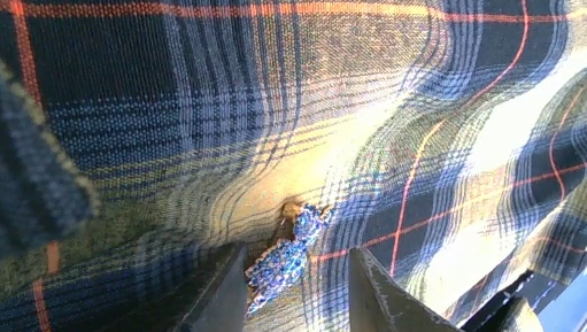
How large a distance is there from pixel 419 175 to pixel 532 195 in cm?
13.2

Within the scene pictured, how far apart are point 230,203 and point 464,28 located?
3.39 inches

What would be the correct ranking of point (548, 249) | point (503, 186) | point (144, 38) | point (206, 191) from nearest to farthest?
point (144, 38) → point (206, 191) → point (503, 186) → point (548, 249)

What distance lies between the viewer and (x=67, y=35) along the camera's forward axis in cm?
8.0

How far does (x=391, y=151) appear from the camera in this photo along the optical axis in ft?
0.544

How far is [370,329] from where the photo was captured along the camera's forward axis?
0.301 ft

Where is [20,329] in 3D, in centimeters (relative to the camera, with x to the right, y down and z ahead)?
(-5.5, 3.3, 10.2)

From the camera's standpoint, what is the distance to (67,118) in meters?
0.084

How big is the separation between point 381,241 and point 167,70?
0.126 metres

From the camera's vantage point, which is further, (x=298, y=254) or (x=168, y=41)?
(x=298, y=254)

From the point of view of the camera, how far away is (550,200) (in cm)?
30.2

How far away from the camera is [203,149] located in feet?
0.334

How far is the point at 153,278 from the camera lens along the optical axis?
0.120 meters

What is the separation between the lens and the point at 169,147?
9.6 centimetres

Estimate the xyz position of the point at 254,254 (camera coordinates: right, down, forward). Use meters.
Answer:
(-0.011, 0.026, 0.147)

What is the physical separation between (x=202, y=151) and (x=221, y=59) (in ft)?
0.062

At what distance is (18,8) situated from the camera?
7.6cm

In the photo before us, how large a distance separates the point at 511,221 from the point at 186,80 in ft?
0.791

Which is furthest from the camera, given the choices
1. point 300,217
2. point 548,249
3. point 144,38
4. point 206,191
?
point 548,249

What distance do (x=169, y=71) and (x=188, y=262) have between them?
5.5 centimetres

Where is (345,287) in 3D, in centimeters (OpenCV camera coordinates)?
(2.0, 4.6, 18.8)

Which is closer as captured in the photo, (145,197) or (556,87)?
(145,197)

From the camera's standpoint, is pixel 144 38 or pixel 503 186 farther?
pixel 503 186
